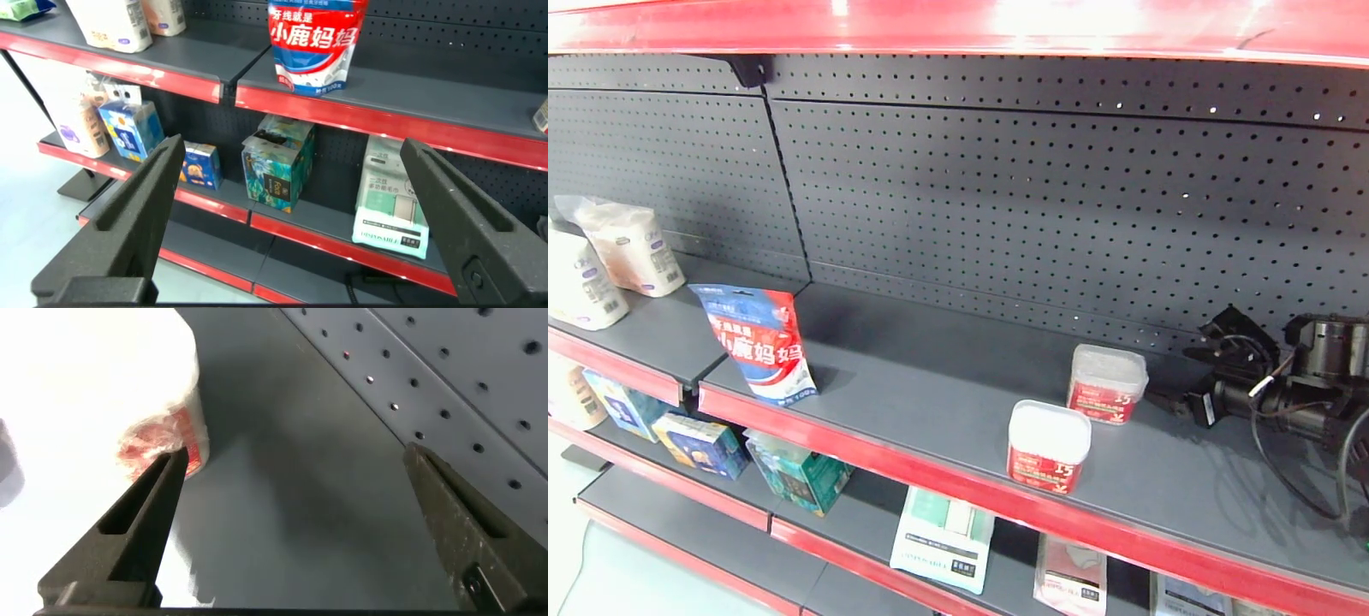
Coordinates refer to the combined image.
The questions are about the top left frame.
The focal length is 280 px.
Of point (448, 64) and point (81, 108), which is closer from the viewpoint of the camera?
point (448, 64)

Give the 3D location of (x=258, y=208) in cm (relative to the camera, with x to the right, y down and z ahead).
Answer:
(-4.2, 13.3, 77.3)

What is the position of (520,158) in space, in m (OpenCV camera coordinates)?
(0.358, -0.002, 0.406)

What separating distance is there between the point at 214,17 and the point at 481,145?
0.674 metres

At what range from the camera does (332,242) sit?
70.9 centimetres

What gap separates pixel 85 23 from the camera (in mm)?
575

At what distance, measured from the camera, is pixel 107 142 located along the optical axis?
0.902 metres

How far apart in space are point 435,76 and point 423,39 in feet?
0.510

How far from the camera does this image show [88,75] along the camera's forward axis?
31.12 inches

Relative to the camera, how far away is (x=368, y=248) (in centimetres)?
68.9

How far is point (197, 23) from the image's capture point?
0.727 meters

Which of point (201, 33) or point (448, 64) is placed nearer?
point (448, 64)

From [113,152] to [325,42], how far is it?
0.788 meters

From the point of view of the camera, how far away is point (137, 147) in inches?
32.45

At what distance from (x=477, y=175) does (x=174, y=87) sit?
806mm

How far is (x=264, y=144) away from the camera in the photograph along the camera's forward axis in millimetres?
676

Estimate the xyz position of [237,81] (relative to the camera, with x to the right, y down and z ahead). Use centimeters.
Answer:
(-6.7, -14.4, 51.2)

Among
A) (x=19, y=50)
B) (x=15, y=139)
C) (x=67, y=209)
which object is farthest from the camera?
(x=15, y=139)

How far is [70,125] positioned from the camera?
819 millimetres

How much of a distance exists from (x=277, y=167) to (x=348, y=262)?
0.577 metres

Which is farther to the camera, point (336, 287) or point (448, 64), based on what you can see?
point (336, 287)

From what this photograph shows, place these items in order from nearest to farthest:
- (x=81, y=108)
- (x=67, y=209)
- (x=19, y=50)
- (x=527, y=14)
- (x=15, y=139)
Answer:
(x=527, y=14)
(x=19, y=50)
(x=81, y=108)
(x=67, y=209)
(x=15, y=139)

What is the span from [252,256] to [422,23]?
87.3cm
